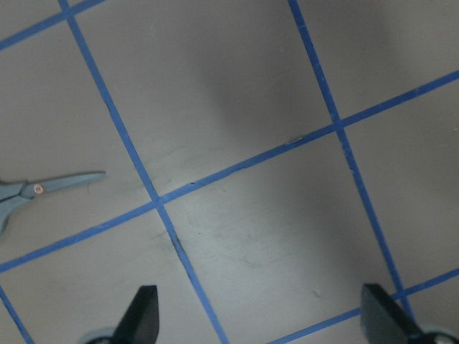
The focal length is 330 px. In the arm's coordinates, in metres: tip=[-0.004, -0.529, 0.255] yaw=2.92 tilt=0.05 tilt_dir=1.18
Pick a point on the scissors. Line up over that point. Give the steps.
Scissors: pixel (16, 193)
Spot straight below the gripper: (243, 187)
Error right in the picture ≈ -0.275 m
Error up in the picture ≈ -0.002 m
Picture right, in the arm's axes = (cos(yaw), sin(yaw)) = (cos(2.92), sin(2.92)) = (-0.976, 0.220)
Picture up, in the arm's axes = (-sin(yaw), cos(yaw)) = (-0.220, -0.976)
Move = error right × picture right + error up × picture up = -0.275 × (-0.976, 0.220) + (-0.002) × (-0.220, -0.976) = (0.269, -0.059) m
Target = tip + move = (-0.004, -0.529) + (0.269, -0.059) = (0.265, -0.588) m
Distance to move = √(0.269² + (-0.059)²) = 0.275 m
Lined up to begin with (within 0.02 m)? 0.275 ≥ 0.02, so no
